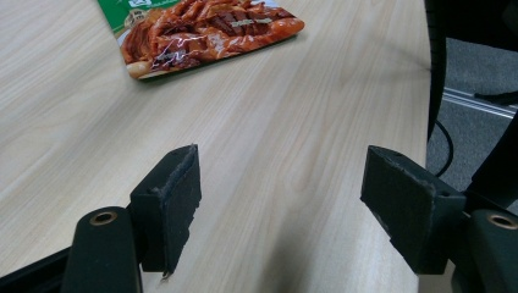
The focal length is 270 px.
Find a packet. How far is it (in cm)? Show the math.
Location: (177, 34)
Endpoints: (117, 39), (282, 39)
Span in pixels = 282 − 117 = 165 px
Real span ≈ 15.1 cm
Distance = focal length × real span ÷ span in pixels = 270 × 15.1 ÷ 165 = 24.7 cm
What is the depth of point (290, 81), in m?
0.215
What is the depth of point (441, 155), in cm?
97.0
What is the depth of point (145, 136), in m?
0.180
